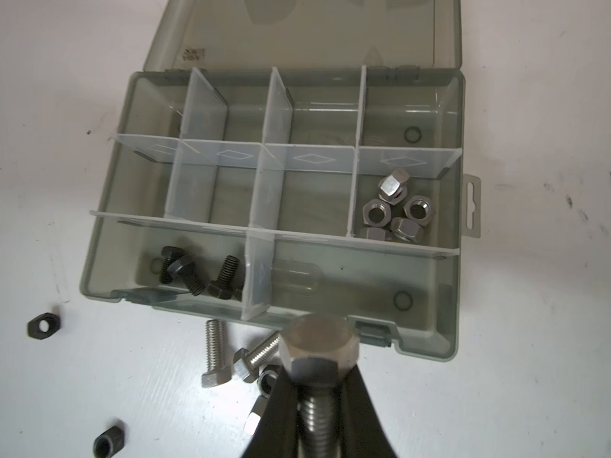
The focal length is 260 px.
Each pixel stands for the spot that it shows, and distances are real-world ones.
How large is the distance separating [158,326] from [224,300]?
75mm

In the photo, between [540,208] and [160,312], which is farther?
[160,312]

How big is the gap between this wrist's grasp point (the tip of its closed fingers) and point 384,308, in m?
0.136

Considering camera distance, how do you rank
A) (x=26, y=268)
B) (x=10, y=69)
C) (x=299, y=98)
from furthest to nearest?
(x=10, y=69) > (x=26, y=268) > (x=299, y=98)

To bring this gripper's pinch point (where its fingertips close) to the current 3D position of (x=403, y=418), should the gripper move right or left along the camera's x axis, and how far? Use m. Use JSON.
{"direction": "right", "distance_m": 0.073}

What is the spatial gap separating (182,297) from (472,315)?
25.0cm

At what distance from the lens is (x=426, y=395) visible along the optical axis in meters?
0.201

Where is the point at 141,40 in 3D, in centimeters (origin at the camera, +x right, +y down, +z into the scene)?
(-20.3, -21.7, 32.3)

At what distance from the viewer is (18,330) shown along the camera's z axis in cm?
28.5

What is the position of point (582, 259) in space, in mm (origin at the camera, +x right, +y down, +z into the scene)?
(219, 22, 194)

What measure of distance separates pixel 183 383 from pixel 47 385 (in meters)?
0.149

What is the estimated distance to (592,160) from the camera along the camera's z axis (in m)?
0.203

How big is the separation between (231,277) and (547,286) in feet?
0.861

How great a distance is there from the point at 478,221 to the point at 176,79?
296 millimetres

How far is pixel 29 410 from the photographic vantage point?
267mm

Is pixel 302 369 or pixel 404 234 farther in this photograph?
pixel 404 234

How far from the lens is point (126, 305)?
266mm

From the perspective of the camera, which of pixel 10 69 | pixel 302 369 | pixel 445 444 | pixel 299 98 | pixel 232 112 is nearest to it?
pixel 302 369

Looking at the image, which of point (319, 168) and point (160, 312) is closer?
point (319, 168)

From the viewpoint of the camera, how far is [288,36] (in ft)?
0.916

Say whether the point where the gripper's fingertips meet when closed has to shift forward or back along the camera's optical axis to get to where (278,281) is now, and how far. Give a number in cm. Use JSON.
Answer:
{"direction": "forward", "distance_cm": 14.2}

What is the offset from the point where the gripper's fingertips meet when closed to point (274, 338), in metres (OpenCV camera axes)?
(-0.031, 0.038, 0.128)

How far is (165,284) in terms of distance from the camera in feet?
0.848

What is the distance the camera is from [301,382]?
7.1 centimetres

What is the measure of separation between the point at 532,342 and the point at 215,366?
255 millimetres

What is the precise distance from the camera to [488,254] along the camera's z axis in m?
0.208

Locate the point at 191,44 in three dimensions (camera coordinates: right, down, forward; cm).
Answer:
(-13.3, -20.1, 30.2)
